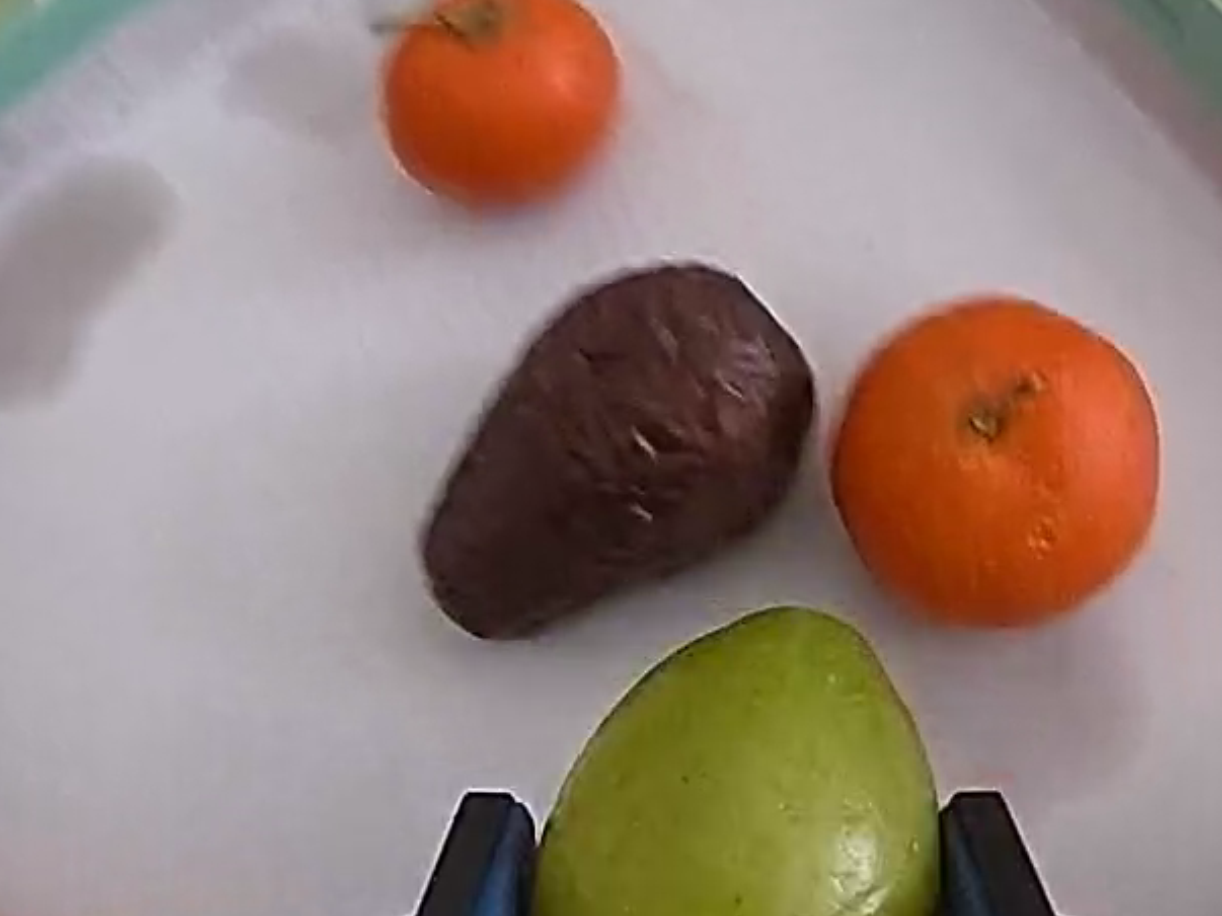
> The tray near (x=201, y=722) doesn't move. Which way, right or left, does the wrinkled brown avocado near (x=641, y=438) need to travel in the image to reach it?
Left
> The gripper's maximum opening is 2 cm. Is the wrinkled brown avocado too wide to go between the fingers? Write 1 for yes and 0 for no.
1
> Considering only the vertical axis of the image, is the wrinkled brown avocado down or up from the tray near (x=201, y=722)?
Up
